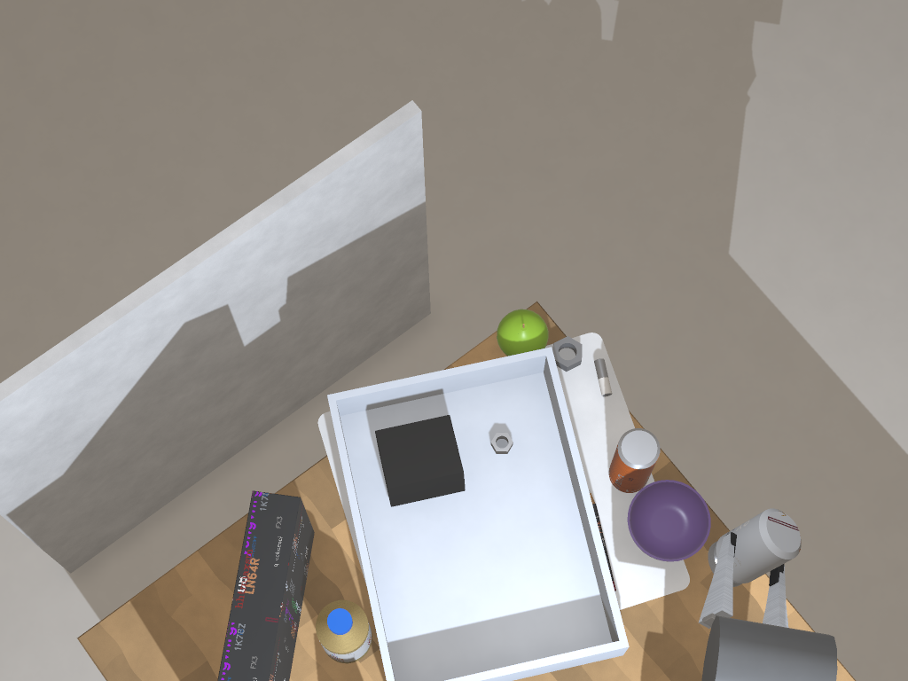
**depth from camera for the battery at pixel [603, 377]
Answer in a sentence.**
From where the picture was taken, the battery at pixel [603, 377] is about 216 cm away.

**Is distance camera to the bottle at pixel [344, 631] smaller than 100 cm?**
Nope.

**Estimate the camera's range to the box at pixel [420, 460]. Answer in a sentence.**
The distance from the camera to the box at pixel [420, 460] comes out to 206 cm.

